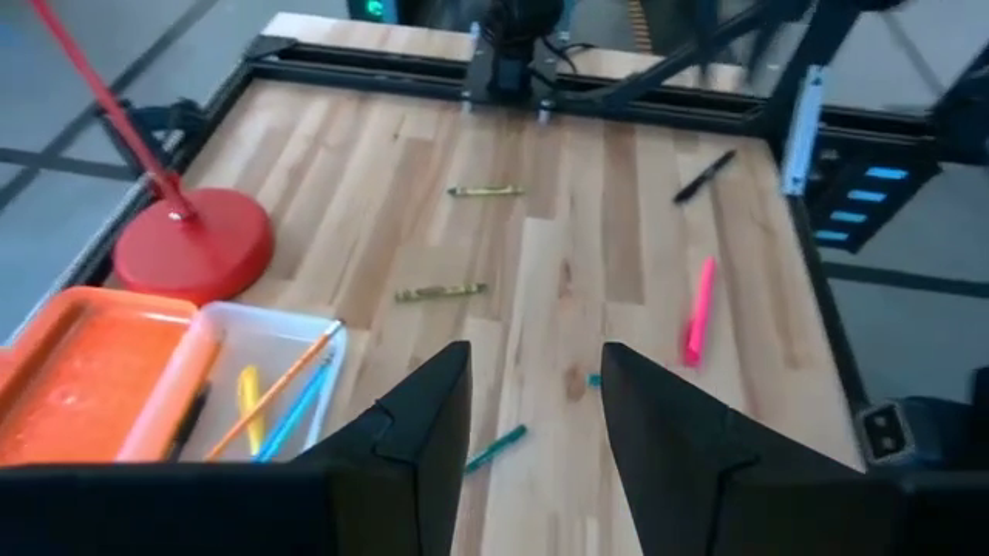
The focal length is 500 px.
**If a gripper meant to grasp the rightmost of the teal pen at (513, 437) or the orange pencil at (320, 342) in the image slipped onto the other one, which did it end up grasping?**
The orange pencil.

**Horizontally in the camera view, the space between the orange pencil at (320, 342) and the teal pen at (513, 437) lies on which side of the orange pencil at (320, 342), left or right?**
Right.

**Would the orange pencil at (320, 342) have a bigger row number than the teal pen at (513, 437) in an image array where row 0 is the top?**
No.

